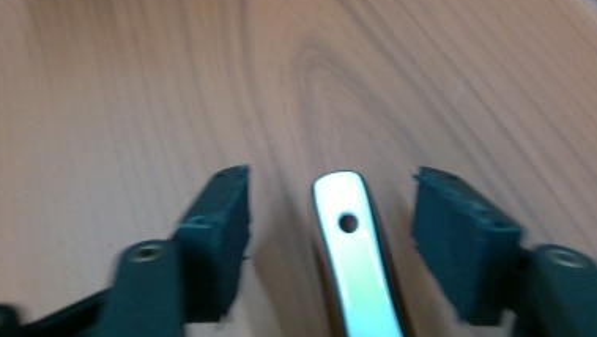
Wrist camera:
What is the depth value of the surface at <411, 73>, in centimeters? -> 13.3 centimeters
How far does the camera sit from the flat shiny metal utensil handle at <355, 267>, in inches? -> 3.9 inches
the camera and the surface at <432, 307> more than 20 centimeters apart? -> nope
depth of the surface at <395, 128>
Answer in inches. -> 4.9 inches
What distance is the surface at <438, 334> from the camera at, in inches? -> 3.9 inches
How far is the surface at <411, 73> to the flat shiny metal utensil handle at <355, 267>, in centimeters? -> 7.9 centimeters
